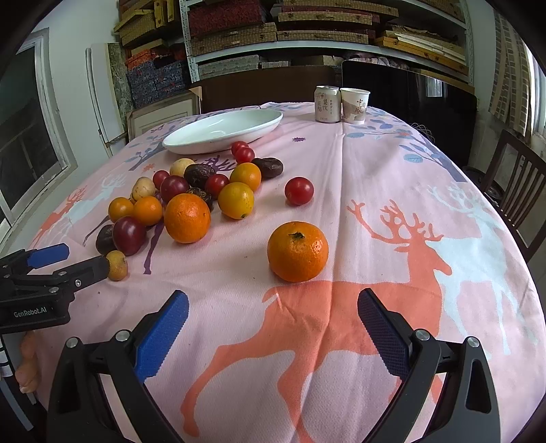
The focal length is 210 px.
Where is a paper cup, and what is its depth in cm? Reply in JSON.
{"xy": [355, 105], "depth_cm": 38.7}
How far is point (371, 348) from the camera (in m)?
0.106
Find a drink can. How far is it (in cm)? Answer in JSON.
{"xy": [327, 104], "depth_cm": 40.5}
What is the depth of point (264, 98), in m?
1.067
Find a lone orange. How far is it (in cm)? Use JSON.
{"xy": [297, 251], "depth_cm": 13.3}
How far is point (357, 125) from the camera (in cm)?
41.2
